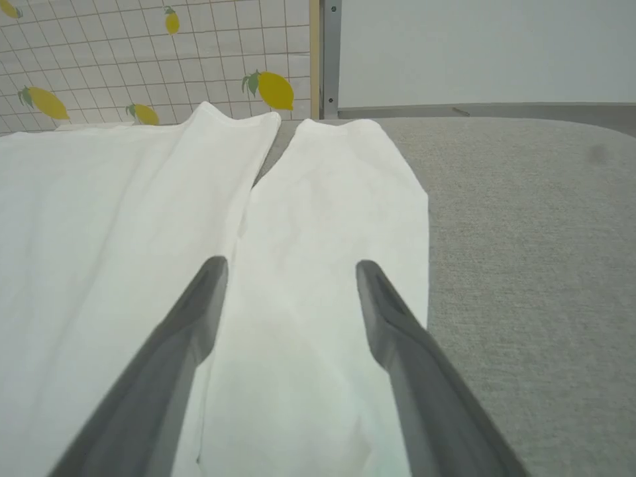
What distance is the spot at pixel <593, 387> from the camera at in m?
It's about 0.127 m away.
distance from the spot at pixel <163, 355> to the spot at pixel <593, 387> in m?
Straight line: 0.149 m.
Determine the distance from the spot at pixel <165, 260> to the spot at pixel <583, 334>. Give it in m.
Looks like 0.189 m.
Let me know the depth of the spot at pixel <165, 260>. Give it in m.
It's 0.162 m away.
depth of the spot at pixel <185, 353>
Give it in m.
The camera is 0.071 m from the spot at pixel <185, 353>.
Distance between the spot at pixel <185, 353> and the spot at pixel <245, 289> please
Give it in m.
Approximately 0.080 m.
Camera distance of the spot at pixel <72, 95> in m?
I'd say 0.727 m.
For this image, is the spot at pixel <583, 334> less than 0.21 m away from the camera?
yes
